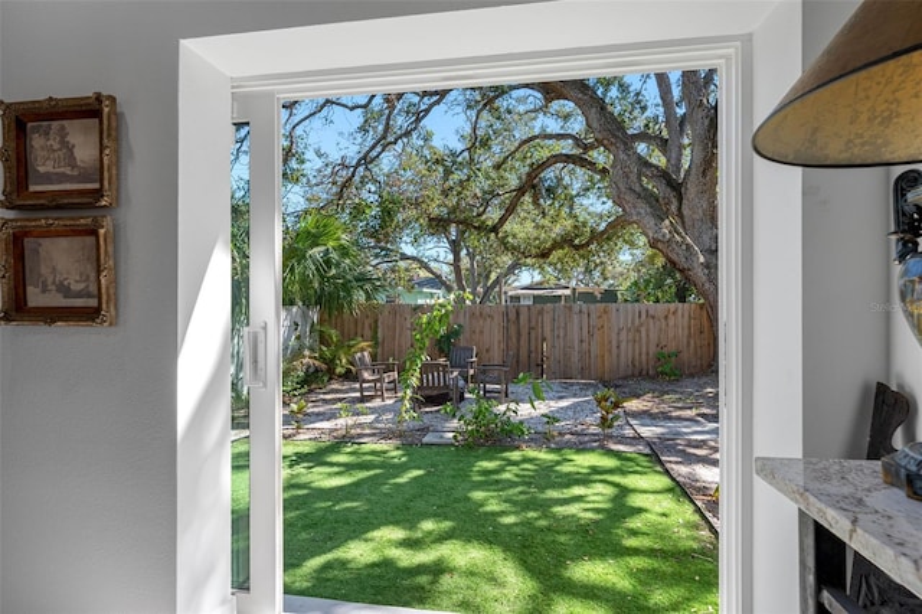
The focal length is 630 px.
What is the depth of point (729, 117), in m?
2.217
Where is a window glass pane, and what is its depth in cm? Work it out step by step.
Location: (235, 362)
Opposite edges: (239, 587), (244, 124)
Size in pixels = √((244 - 239)² + (587 - 124)²) = 463 px
True size ≈ 184.0 cm
Depth = focal length × true size / size in pixels = 630 × 184.0 / 463 = 250.4 cm
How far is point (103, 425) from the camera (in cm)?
228.7
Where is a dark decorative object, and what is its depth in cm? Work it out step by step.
Location: (885, 420)
Opposite edges: (876, 459), (892, 389)
Size in pixels = √((892 - 876)² + (459 - 389)²) = 72 px
True size ≈ 21.2 cm
Depth = focal length × true size / size in pixels = 630 × 21.2 / 72 = 185.5 cm
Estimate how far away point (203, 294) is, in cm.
233.7
